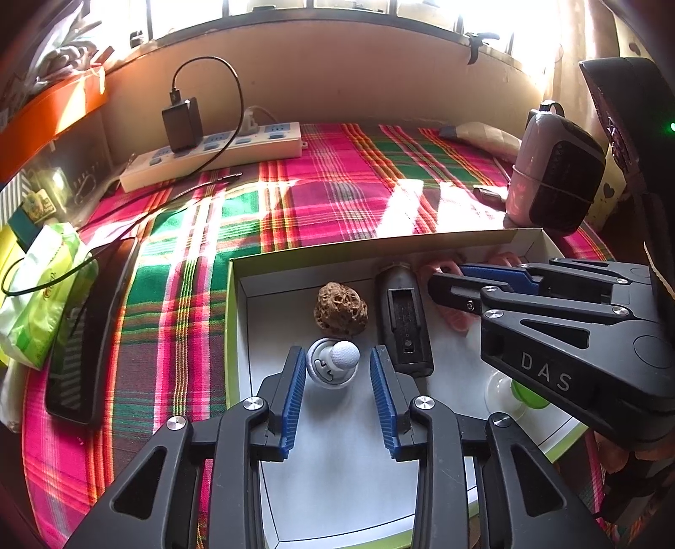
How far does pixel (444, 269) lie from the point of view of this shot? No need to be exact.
Roughly 6 inches

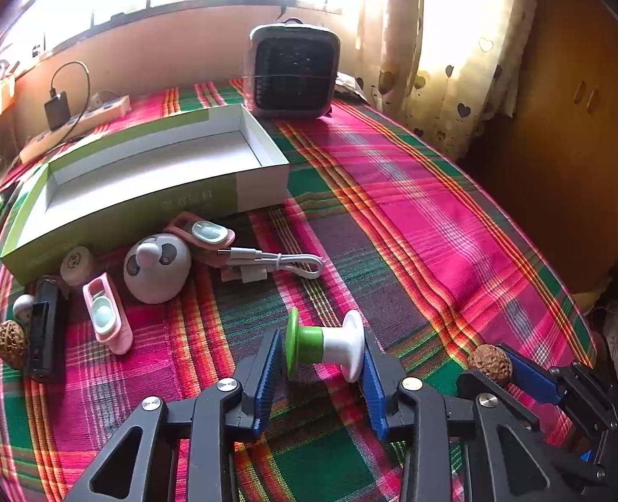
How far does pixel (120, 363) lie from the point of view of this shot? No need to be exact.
Roughly 4 inches

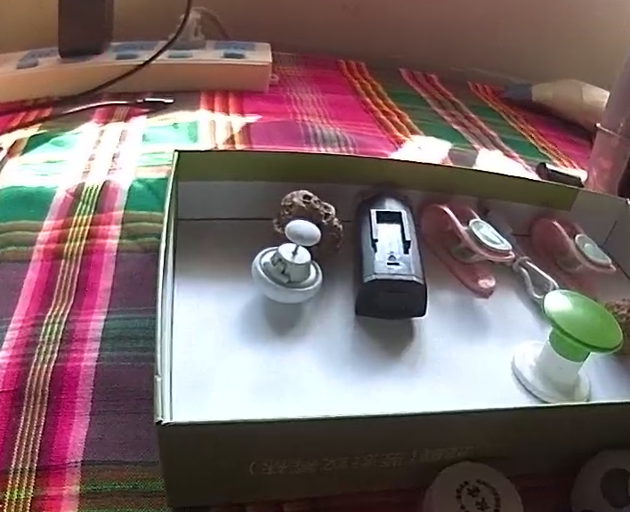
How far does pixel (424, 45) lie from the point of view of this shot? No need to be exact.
Roughly 23 inches

